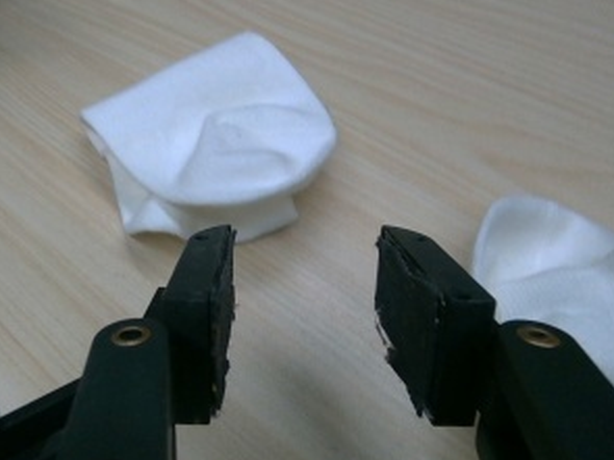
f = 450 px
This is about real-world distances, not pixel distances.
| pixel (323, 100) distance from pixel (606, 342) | 14 centimetres. |
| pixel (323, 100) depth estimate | 20 centimetres. |
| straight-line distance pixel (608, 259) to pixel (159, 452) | 14 centimetres. |
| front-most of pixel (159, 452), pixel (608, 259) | Pixel (159, 452). |
